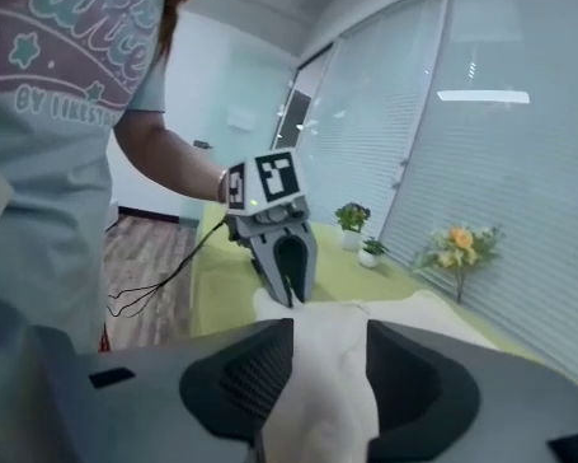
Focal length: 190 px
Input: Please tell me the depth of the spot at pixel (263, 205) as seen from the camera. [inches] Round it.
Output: I'd say 8 in.
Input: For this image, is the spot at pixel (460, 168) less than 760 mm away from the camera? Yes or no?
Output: yes
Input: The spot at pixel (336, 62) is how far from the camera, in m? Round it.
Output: The camera is 1.21 m from the spot at pixel (336, 62).
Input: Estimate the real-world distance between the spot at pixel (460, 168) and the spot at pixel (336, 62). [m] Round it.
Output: About 1.42 m, straight-line.
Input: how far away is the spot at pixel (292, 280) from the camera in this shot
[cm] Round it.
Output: I'd estimate 27 cm.
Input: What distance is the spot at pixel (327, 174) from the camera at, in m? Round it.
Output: The depth is 1.10 m.
